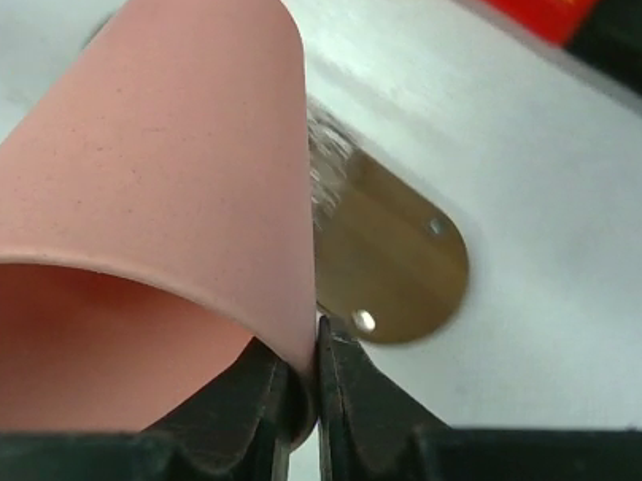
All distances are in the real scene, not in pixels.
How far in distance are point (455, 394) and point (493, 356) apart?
0.037m

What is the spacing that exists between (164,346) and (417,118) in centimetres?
29.4

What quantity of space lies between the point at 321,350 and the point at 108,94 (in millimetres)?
68

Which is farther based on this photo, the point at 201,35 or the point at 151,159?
the point at 201,35

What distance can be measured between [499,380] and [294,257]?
0.333 metres

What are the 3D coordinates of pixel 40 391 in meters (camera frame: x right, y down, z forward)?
(-0.070, 0.038, 0.154)

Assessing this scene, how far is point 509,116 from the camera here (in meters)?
0.412

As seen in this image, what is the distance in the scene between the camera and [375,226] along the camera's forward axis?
0.405 meters

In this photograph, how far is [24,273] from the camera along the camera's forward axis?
154mm

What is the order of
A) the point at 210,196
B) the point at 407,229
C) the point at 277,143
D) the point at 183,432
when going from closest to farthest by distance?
the point at 183,432 < the point at 210,196 < the point at 277,143 < the point at 407,229

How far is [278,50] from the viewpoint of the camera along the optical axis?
0.173 metres

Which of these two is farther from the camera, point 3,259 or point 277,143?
point 277,143

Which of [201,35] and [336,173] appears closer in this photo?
[201,35]

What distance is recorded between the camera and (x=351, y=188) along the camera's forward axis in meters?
0.407

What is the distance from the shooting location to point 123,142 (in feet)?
0.382

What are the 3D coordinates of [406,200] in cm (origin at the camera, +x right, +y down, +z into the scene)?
(5.4, -2.5, 40.1)

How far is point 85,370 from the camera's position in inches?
6.40

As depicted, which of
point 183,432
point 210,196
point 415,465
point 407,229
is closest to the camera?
point 415,465

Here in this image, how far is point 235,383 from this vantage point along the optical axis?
9.7 centimetres

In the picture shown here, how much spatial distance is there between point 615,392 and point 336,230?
0.212 meters

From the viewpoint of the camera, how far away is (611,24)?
0.351 meters

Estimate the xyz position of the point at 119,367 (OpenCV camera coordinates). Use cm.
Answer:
(-5.4, 3.4, 16.8)

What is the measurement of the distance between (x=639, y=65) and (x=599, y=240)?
110 millimetres
